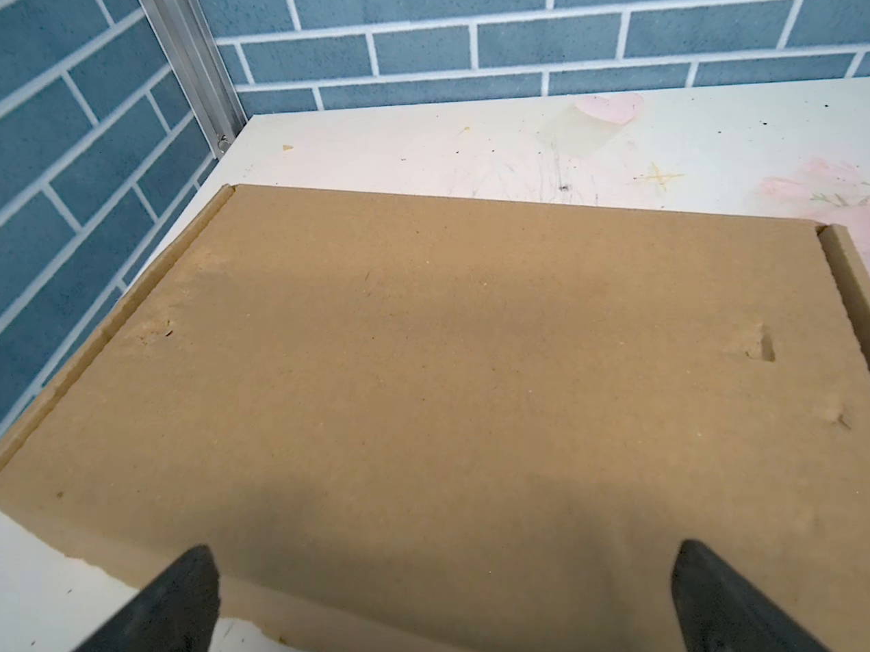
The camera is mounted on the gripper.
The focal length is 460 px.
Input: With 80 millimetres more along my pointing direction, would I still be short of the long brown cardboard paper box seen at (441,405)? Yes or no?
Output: no
